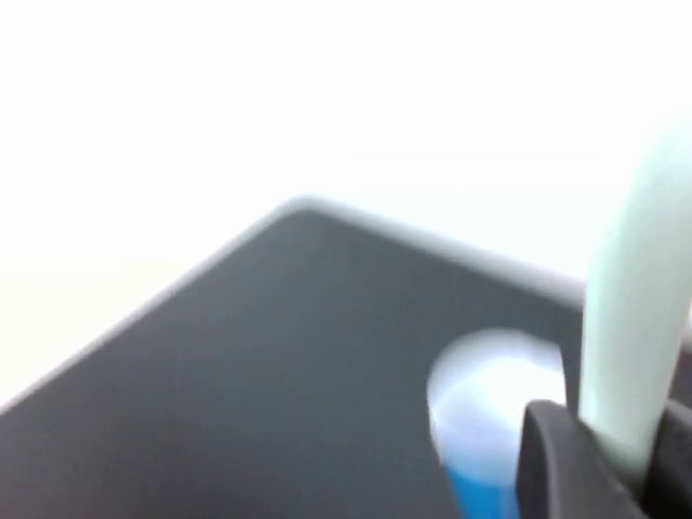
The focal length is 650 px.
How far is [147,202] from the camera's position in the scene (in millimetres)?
661

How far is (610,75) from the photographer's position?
39.5 centimetres

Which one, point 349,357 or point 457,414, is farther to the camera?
point 349,357

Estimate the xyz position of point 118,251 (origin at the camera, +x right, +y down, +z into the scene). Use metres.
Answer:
(-0.226, -0.022, 0.660)

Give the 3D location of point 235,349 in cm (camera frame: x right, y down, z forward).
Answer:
(-9.7, 6.8, 58.6)

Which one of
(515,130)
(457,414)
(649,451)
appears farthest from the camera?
(515,130)

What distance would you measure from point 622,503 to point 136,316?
2.039 feet

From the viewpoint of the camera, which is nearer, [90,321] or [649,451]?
[649,451]

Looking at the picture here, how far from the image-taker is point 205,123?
66.6 cm

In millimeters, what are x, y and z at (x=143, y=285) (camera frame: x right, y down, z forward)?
(-210, 13, 690)

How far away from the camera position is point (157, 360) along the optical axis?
1.956 feet

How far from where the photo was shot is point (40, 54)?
554 mm

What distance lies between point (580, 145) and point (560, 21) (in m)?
0.084

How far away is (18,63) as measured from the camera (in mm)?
549

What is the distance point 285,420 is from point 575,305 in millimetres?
252

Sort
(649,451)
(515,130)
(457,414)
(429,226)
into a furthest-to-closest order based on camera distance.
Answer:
(429,226) → (515,130) → (457,414) → (649,451)

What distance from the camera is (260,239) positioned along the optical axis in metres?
0.716

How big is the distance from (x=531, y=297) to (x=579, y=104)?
0.616 ft

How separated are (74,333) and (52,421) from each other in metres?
0.121

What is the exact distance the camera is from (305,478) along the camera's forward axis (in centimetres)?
46.4

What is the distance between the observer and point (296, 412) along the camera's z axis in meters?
0.514

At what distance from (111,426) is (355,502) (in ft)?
0.735
